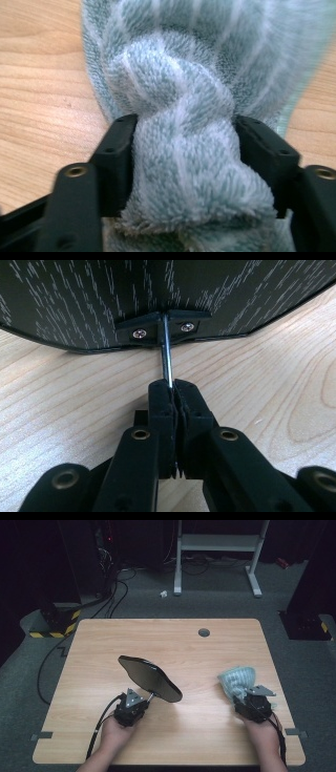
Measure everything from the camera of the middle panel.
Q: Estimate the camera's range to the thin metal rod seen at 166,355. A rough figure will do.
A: 10 cm
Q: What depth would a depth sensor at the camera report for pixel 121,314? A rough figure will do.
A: 9 cm
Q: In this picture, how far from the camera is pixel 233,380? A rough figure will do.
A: 13 cm
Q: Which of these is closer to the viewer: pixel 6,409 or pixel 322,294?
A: pixel 6,409
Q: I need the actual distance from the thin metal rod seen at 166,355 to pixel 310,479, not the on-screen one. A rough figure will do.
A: 6 cm
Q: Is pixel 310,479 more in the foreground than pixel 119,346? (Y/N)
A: Y
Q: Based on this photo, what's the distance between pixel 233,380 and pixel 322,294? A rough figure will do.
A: 11 cm
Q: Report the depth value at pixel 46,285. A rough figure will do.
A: 7 cm
